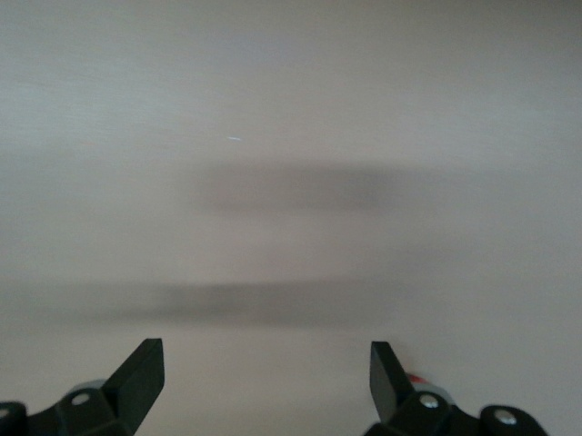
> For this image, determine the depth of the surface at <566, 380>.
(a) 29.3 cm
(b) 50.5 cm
a
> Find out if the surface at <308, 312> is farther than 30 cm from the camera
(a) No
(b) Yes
a
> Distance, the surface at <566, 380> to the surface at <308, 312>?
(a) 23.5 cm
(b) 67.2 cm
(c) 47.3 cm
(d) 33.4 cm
a
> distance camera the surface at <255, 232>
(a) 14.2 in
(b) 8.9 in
b
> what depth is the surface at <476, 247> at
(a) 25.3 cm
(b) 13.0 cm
a
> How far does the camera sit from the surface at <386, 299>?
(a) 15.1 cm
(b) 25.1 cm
b
